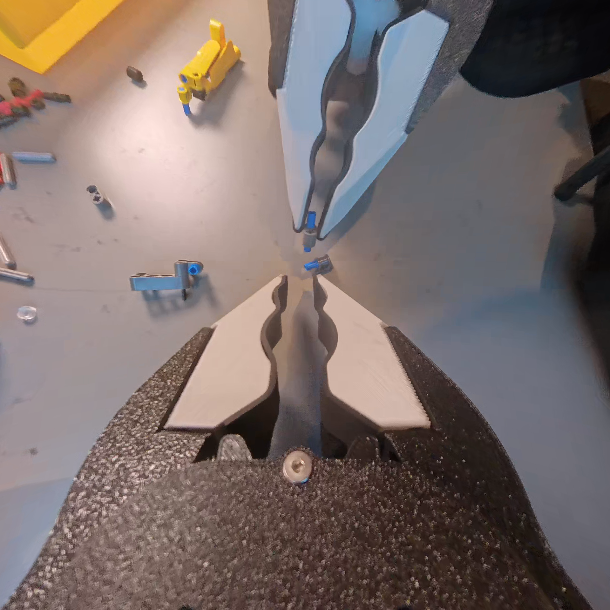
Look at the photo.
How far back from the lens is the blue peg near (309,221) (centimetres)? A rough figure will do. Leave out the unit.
14
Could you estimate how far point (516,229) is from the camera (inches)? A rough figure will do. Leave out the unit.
8
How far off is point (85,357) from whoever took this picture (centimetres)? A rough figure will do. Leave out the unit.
15
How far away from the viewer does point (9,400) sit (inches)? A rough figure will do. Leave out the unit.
6
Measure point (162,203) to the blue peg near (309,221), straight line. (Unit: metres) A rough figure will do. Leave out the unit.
0.11
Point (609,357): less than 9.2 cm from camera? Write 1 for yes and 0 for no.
0
